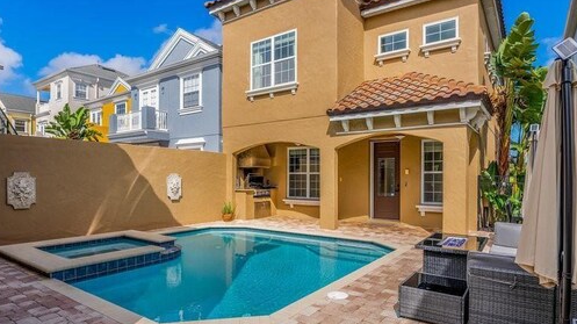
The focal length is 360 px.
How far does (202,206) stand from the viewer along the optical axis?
14.6 m

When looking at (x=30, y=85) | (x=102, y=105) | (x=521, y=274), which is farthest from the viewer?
(x=30, y=85)

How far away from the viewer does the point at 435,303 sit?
191 inches

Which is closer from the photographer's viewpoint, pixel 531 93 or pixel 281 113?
pixel 531 93

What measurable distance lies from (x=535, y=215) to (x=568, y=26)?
23532mm

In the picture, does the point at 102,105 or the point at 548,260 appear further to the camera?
the point at 102,105

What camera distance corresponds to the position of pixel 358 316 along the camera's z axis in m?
5.29

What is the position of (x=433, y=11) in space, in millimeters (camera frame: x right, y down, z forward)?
(5051, -5246, 11881)

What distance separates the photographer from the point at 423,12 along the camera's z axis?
1213 centimetres

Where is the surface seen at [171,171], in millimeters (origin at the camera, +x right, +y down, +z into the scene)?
(-4391, 324, 13747)

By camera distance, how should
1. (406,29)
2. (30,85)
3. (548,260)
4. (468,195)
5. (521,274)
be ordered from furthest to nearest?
(30,85) > (406,29) > (468,195) > (521,274) > (548,260)

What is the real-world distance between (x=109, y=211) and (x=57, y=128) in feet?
47.6

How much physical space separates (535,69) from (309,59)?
726 centimetres

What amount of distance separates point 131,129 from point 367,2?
14240mm

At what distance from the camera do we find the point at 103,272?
828 cm

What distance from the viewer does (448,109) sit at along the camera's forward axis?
980 centimetres

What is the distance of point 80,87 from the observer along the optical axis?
3304cm

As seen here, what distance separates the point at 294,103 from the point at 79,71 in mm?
28118

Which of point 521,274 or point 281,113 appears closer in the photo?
point 521,274

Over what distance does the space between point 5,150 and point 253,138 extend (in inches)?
303

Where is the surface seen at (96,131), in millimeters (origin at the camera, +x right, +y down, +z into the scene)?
(-12598, -2044, 24192)

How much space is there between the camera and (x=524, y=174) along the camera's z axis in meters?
11.3

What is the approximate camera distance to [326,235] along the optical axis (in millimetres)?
11439
